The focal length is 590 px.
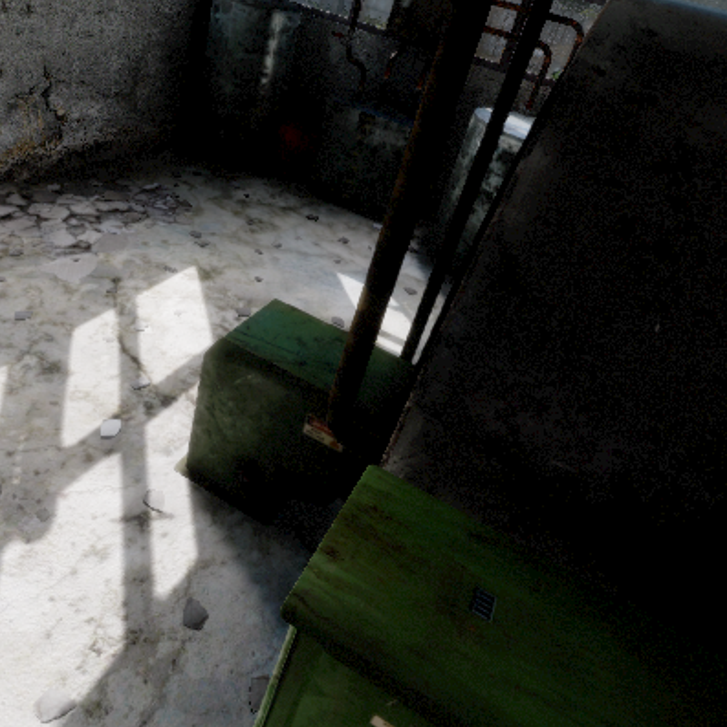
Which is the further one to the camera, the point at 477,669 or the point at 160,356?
the point at 160,356

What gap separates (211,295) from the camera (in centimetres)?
650

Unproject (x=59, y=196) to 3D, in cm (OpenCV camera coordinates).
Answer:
(-407, -224, 727)

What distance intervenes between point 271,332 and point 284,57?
6.90 m

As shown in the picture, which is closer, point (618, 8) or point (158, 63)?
point (618, 8)

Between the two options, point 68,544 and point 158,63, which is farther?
point 158,63

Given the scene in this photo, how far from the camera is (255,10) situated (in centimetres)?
820

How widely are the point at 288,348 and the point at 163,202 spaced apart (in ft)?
17.3

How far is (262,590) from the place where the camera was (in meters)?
3.98

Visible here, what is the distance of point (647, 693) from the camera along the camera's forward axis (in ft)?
4.42

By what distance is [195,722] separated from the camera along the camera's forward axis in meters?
3.29

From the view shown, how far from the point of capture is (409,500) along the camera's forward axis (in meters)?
1.56

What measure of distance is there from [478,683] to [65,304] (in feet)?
18.4

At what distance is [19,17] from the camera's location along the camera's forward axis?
6.28 meters

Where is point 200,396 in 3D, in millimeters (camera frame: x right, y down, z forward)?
(-1164, 210, 4086)

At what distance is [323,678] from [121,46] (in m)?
9.18

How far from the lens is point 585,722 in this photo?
1255mm

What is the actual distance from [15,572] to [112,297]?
315 cm

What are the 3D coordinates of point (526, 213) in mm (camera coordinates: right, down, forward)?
(460, -442, 1694)

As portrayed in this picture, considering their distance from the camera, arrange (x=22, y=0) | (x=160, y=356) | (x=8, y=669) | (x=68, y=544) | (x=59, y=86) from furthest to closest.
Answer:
(x=59, y=86), (x=22, y=0), (x=160, y=356), (x=68, y=544), (x=8, y=669)

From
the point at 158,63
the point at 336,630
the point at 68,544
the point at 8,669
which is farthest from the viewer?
the point at 158,63

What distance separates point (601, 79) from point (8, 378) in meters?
4.83

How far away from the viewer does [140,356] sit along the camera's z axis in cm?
538
